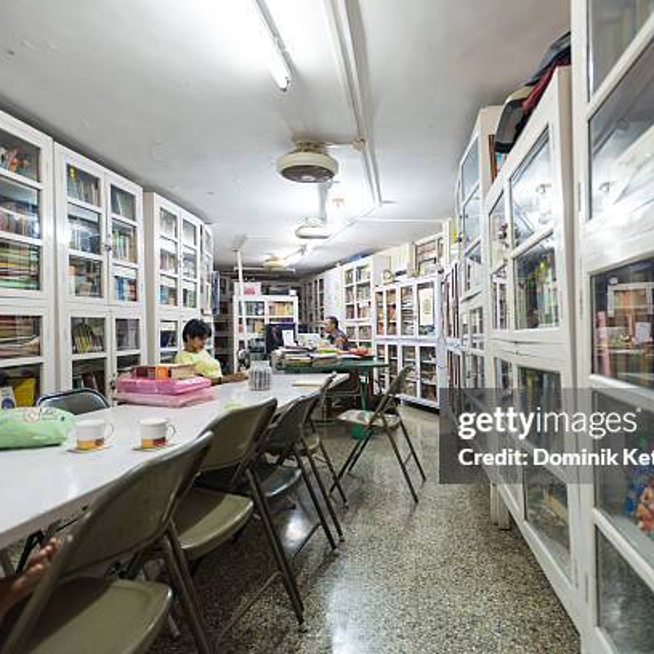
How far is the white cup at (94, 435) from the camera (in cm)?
114.2
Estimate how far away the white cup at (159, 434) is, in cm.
115.1
